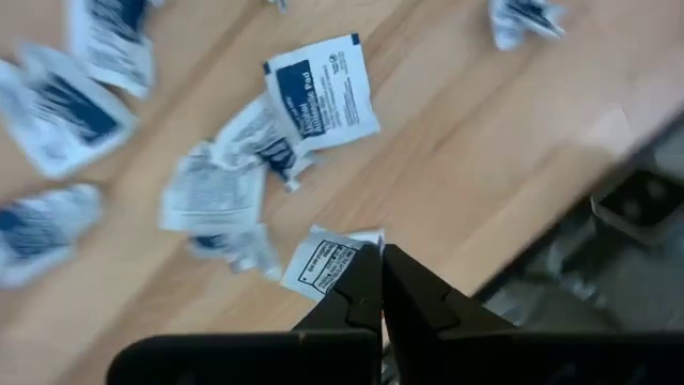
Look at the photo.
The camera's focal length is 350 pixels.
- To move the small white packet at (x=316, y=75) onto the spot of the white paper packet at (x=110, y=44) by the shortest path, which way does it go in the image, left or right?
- left
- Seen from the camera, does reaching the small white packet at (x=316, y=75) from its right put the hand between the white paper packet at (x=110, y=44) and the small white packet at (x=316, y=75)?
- no
